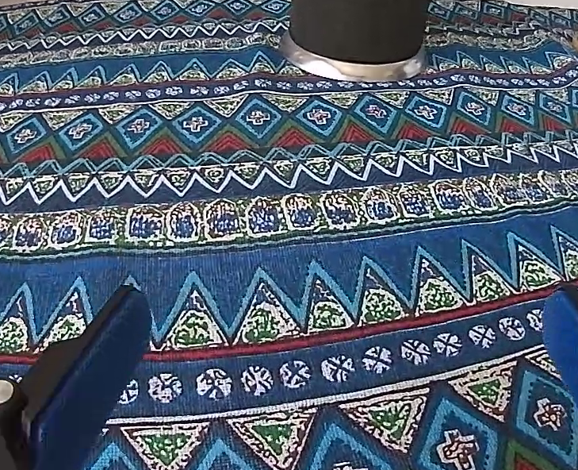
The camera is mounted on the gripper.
the spot at pixel (408, 267) z distance from camera - 8.1 inches.
camera-nearest of the spot at pixel (572, 89) and the spot at pixel (272, 28) - The spot at pixel (572, 89).
the spot at pixel (277, 261) camera range - 8.1 inches.
the spot at pixel (19, 243) depth (from camera) - 7.9 inches.
the spot at pixel (272, 28)–the spot at pixel (89, 105) distance - 7.0 inches.
dist the spot at pixel (408, 267) to the spot at pixel (19, 243) - 6.9 inches.
direct distance the spot at pixel (277, 261)–the spot at pixel (572, 89) - 11.7 inches.
viewer distance to the spot at pixel (392, 58) - 12.9 inches.
